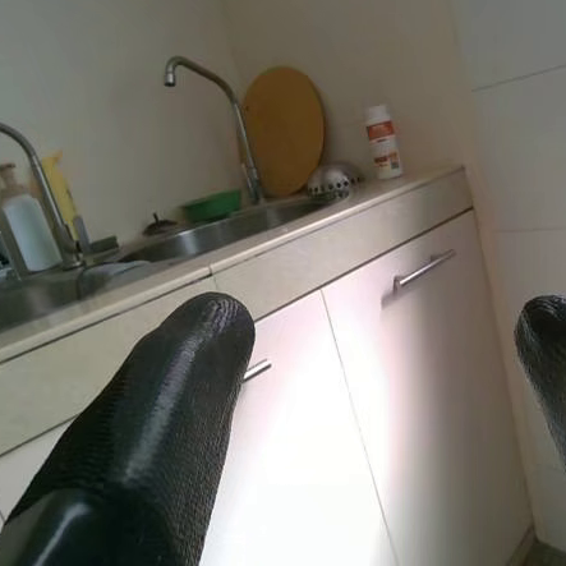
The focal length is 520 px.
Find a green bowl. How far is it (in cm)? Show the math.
Location: (210, 205)
Endpoints: (182, 217), (241, 198)
Span in the image = sqrt((241 - 182)^2 + (217 - 198)^2) = 62 px
Actual span: about 13.0 cm
Depth = focal length * actual span / span in the image = 520 * 13.0 / 62 = 109.0 cm
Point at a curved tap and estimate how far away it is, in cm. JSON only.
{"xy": [244, 136], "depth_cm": 115.8}
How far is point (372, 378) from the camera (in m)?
0.754
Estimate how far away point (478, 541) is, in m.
0.949
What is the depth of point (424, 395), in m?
0.835
